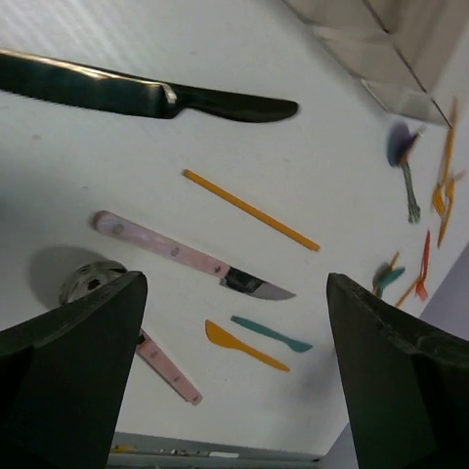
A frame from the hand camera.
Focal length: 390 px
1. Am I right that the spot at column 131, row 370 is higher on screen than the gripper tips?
No.
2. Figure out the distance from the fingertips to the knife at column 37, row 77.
119 mm.
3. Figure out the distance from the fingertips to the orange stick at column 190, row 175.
110 mm.
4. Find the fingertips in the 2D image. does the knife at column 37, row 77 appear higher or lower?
Higher.
